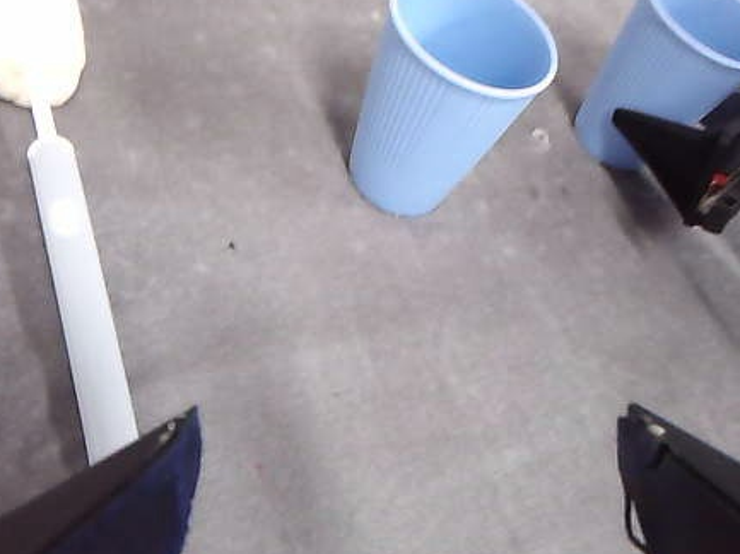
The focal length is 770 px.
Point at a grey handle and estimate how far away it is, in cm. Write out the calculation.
Pixel: (82, 303)
Endpoints: (58, 301), (106, 292)
Size in pixels = sqrt((106 - 58)**2 + (301 - 292)**2) = 49 px
True size ~ 1.8 cm
Distance from the camera = focal length * true size / size in pixels = 770 * 1.8 / 49 = 28.3 cm
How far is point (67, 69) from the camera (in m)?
0.354
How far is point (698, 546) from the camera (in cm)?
10.4
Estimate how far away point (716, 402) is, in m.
0.427
